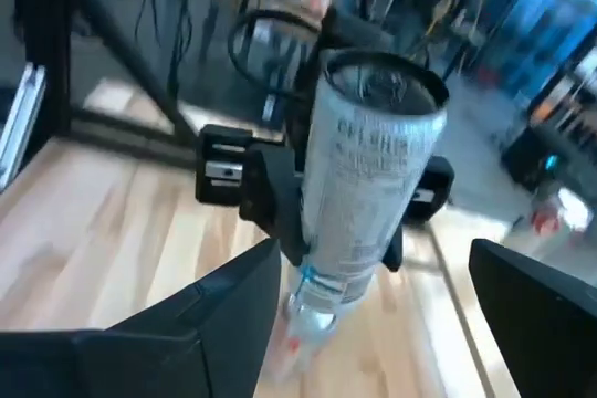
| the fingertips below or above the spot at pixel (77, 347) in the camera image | above |
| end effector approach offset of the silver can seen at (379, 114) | 35 mm |
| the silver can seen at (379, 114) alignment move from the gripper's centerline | left: 0 mm, then up: 37 mm |
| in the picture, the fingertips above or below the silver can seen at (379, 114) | below |
